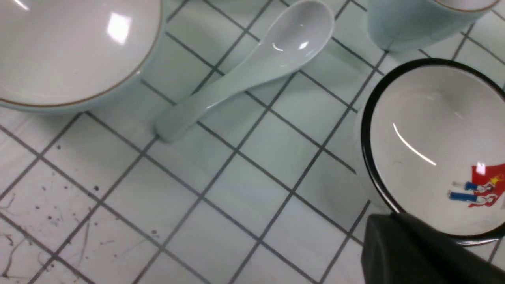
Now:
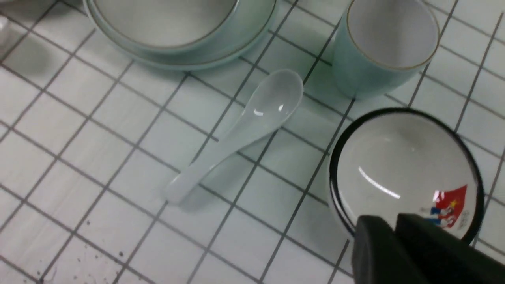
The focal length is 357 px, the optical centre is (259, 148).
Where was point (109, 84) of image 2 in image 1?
out of view
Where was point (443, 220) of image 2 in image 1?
[480, 197]
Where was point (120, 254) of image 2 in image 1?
[96, 188]
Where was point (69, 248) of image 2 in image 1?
[33, 173]
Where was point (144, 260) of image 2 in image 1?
[124, 199]
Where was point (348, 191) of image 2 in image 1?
[377, 148]
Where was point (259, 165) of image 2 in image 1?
[270, 110]
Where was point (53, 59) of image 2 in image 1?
out of view
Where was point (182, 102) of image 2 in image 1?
[185, 26]
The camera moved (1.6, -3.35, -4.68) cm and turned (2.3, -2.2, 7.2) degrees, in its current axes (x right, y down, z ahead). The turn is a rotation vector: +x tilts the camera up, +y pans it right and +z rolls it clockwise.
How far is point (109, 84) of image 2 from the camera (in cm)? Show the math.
In image 1: out of view, so can't triangulate
Depth by eye: about 31.8 cm
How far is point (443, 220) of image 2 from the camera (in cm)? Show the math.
In image 1: (480, 197)
Lens distortion: small
Corrected for the turn = (480, 197) rotated by (-2.3, 2.2, -7.2) degrees = (506, 183)
Parallax in x = 506 - 443 = 63 px
Pixels from centre = 506 - 259 = 247 px
Depth = (focal length * move right - pixels from centre * move ahead) / parallax = (357 * 1.6 - 247 * (-4.68)) / 63 = (571.2 - (-1155.96)) / 63 = 1727.16 / 63 = 27.4 cm
